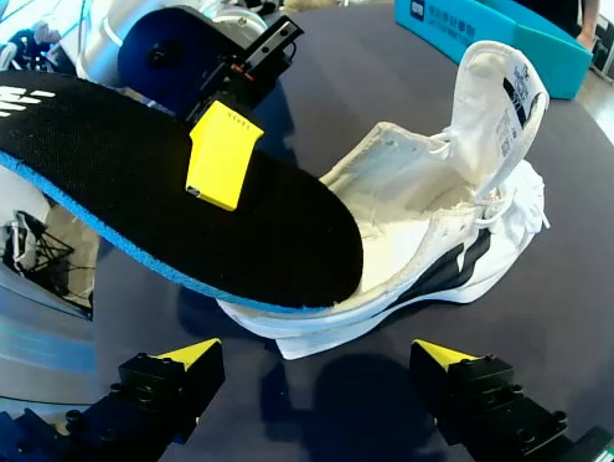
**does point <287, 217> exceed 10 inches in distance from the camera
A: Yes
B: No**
B

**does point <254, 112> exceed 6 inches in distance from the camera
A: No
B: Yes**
B

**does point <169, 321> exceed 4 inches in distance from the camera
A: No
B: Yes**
B

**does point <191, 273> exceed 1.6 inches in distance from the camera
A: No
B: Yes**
B

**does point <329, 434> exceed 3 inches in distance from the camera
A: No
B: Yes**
B

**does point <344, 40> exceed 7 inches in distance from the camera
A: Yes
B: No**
A

